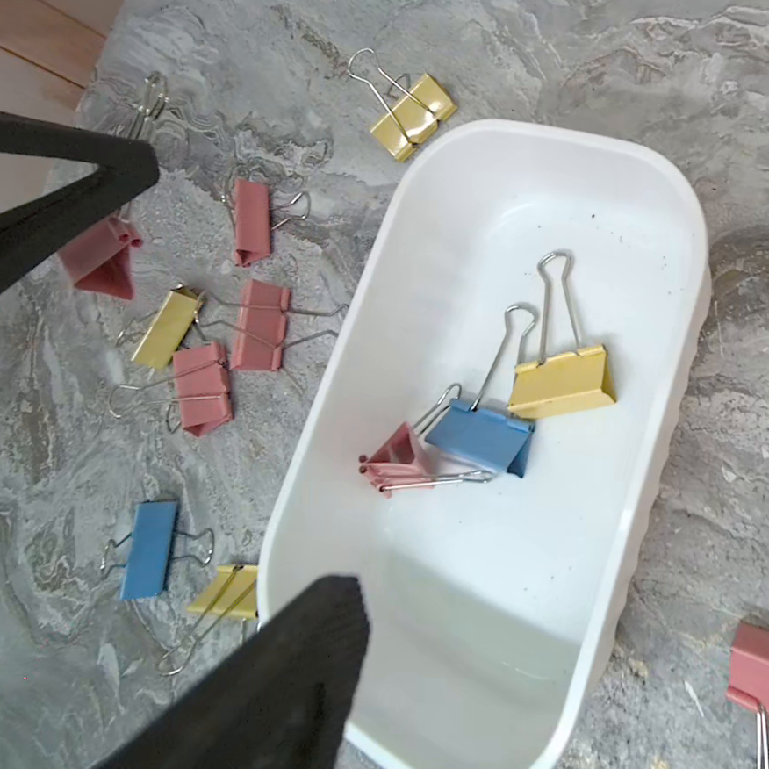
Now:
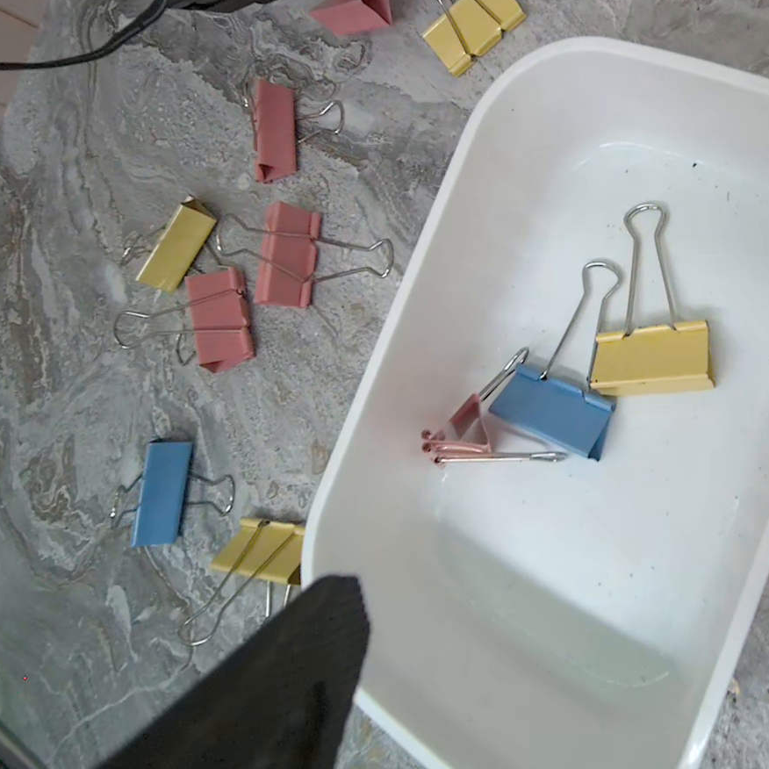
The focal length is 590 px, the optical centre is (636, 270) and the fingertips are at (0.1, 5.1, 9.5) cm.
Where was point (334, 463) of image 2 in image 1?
[284, 492]
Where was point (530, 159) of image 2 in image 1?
[454, 223]
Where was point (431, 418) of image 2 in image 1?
[369, 447]
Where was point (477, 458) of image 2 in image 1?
[417, 484]
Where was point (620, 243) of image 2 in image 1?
[535, 288]
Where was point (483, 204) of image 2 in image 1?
[412, 263]
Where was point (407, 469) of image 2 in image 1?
[357, 499]
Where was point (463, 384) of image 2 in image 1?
[406, 421]
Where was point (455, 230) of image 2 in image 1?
[387, 285]
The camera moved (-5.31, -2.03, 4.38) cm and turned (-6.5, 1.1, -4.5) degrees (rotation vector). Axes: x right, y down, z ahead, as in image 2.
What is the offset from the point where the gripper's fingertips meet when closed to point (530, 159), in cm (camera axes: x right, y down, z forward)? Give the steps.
In image 1: (454, 223)
Lens distortion: small
Without the rotation = (454, 223) rotated by (6.5, -1.1, 4.5) degrees = (445, 139)
Shift in x = 445 - 530 = -85 px
Pixels from centre = 445 - 636 = -191 px
Depth = (focal length * move right - pixels from centre * move ahead) / shift = (590 * (-5.31) - (-191) * 4.38) / (-85) = (-3132.9 - (-836.58)) / (-85) = -2296.32 / (-85) = 27.0 cm
Right of the camera ≈ -4.8 cm
Down from the camera ≈ -4.7 cm
Offset = (right, down, depth) - fingertips = (-4.8, -4.7, 27.0) - (0.1, 5.1, 9.5) = (-4.9, -9.8, 17.5) cm
Would closing now pinch that exact spot? no
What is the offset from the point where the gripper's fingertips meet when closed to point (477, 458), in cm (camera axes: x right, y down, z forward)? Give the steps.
In image 1: (417, 484)
Lens distortion: small
Without the rotation = (417, 484) rotated by (6.5, -1.1, 4.5) degrees = (398, 395)
Shift in x = 398 - 477 = -79 px
Pixels from centre = 398 - 636 = -238 px
Depth = (focal length * move right - pixels from centre * move ahead) / shift = (590 * (-5.31) - (-238) * 4.38) / (-79) = (-3132.9 - (-1042.44)) / (-79) = -2090.46 / (-79) = 26.5 cm
Right of the camera ≈ -7.1 cm
Down from the camera ≈ 7.9 cm
Offset = (right, down, depth) - fingertips = (-7.1, 7.9, 26.5) - (0.1, 5.1, 9.5) = (-7.2, 2.8, 17.0) cm
Would closing now pinch that exact spot? no
